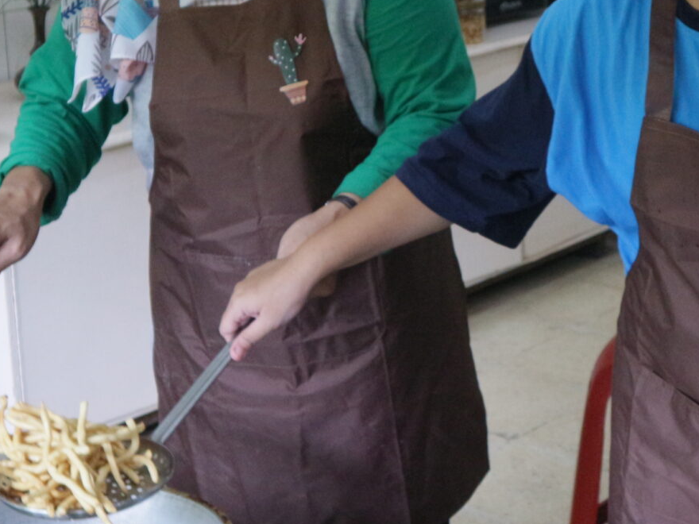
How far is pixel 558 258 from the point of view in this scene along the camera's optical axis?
461 centimetres

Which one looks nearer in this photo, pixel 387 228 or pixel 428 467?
pixel 387 228

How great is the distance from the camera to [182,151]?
6.24 ft

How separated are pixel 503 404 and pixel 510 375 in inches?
6.8

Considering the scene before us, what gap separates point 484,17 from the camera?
4015 millimetres

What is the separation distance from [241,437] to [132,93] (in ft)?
1.44

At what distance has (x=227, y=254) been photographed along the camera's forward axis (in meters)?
1.90

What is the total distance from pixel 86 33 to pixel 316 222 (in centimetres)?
45

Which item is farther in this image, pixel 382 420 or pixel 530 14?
pixel 530 14

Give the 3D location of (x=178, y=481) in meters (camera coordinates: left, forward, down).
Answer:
(0.21, 2.04, 0.28)

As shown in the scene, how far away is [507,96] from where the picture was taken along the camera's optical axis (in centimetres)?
160

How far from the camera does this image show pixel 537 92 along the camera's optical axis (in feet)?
5.19

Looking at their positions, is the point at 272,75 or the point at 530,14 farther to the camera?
the point at 530,14

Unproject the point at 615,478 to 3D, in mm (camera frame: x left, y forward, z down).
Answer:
(-279, 1650, 227)

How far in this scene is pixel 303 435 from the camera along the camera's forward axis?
191cm

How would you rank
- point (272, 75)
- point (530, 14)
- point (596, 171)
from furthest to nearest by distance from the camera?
point (530, 14) → point (272, 75) → point (596, 171)

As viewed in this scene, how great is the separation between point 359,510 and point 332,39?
1.87 feet

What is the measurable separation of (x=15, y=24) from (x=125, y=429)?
2399mm

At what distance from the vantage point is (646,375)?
1.57 metres

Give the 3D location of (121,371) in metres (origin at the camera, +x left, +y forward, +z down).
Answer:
(0.48, 3.38, 0.23)

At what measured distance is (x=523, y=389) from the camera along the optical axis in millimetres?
3745

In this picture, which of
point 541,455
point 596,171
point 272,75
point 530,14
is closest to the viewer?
point 596,171

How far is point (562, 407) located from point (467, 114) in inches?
82.1
